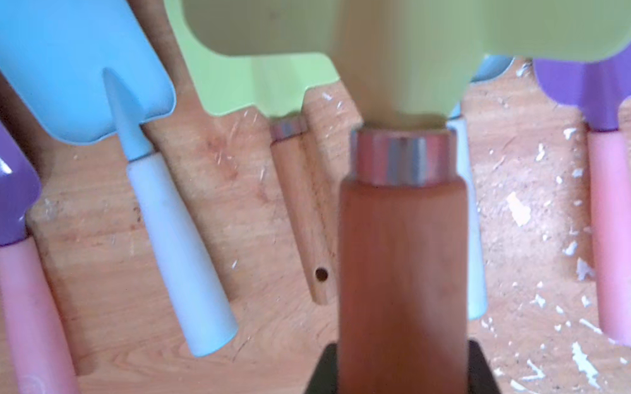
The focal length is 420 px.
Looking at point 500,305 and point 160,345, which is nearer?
point 500,305

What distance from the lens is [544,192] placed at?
22.0 cm

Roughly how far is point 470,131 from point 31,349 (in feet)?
0.87

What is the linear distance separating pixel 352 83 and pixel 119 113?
0.610 feet

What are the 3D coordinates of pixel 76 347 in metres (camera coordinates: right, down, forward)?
(-0.142, 0.082, 0.313)

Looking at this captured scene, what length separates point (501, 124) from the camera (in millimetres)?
208

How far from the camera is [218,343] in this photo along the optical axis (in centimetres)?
25.4

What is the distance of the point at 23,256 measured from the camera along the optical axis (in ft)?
0.89

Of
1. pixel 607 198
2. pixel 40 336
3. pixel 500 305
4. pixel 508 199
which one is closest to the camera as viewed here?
pixel 607 198

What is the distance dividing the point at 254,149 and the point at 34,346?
15.9 centimetres

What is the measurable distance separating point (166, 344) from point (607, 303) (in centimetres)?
25.8

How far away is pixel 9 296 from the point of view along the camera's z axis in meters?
0.28

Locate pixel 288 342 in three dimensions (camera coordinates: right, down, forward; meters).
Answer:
(-0.013, 0.082, 0.287)

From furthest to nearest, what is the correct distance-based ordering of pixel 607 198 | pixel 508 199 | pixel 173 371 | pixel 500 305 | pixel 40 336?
pixel 173 371
pixel 40 336
pixel 500 305
pixel 508 199
pixel 607 198

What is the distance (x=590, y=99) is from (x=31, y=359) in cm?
32.8

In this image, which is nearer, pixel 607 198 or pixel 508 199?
pixel 607 198

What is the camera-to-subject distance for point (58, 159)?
25.9 cm

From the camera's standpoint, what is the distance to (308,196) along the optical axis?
215 mm

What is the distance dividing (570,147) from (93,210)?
266 millimetres

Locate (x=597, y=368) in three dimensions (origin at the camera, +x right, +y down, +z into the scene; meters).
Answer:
(0.179, 0.103, 0.261)

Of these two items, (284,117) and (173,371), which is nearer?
(284,117)

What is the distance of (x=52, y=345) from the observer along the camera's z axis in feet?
0.94

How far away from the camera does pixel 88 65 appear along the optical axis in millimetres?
225
